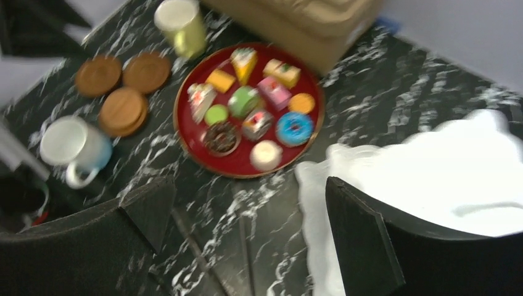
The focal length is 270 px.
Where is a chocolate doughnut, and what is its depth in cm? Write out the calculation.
Pixel: (222, 135)
Edge pixels: (209, 151), (234, 126)
Apparent size = sqrt((234 - 209)^2 + (151 - 126)^2) = 35 px
Physical size ≈ 6.6 cm
Depth = focal length * physical size / apparent size = 270 * 6.6 / 35 = 50.9 cm
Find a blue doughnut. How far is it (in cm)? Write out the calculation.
Pixel: (295, 126)
Edge pixels: (276, 129), (313, 129)
Apparent size = 313 - 276 = 37 px
Physical size ≈ 7.1 cm
Depth = focal length * physical size / apparent size = 270 * 7.1 / 37 = 51.8 cm
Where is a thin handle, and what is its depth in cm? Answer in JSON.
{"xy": [77, 183], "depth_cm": 47.4}
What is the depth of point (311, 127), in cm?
51.4
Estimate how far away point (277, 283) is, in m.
0.455
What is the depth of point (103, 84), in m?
0.611
